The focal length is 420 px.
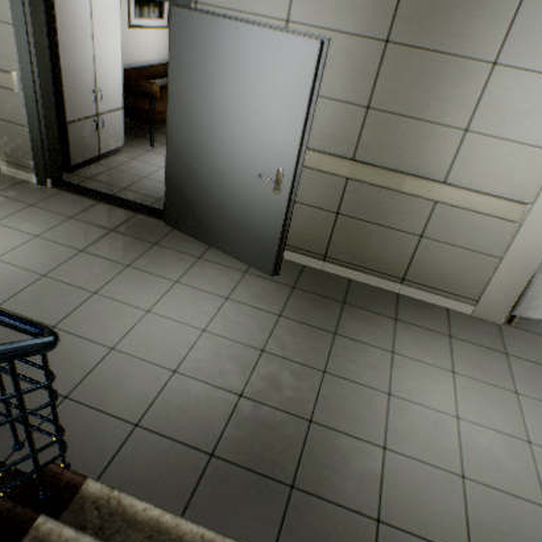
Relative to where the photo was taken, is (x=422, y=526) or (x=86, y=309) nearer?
(x=422, y=526)

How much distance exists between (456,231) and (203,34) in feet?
9.11

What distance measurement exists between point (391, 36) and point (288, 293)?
2251 mm

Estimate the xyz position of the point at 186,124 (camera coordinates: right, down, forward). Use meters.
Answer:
(-0.80, -1.36, 4.01)

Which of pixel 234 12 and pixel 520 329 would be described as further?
pixel 520 329

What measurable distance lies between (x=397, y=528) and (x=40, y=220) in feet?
13.8

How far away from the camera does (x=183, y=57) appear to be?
376cm

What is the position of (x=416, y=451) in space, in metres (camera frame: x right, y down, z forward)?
(0.94, 1.19, 2.72)

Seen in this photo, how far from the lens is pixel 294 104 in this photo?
3.37m

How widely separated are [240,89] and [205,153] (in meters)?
0.71

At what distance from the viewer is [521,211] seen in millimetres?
3652

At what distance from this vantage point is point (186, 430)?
8.35ft

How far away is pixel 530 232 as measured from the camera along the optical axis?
3.73 meters

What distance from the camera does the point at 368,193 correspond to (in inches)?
158

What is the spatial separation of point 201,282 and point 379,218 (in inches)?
70.7

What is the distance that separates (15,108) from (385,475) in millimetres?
5110

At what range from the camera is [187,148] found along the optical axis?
411 cm

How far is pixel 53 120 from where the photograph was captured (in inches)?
188

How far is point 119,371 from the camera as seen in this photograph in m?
2.85

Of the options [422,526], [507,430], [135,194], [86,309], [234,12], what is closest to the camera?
[422,526]

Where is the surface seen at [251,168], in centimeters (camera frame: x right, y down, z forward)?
(-18, -90, 380)

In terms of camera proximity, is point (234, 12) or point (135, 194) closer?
point (234, 12)

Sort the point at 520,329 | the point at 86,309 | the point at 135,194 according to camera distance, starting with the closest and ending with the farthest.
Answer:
the point at 86,309 < the point at 520,329 < the point at 135,194
